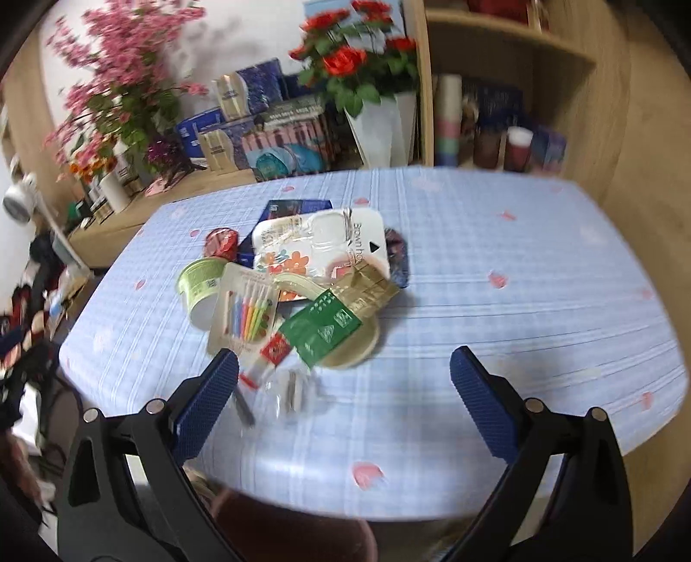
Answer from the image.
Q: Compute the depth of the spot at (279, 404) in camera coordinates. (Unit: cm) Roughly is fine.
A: 24 centimeters.
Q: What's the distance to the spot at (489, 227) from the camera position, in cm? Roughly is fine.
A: 37 centimeters.
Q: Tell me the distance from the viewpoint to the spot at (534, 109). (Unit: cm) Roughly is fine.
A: 56 centimeters.
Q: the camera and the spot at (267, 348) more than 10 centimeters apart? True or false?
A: True.
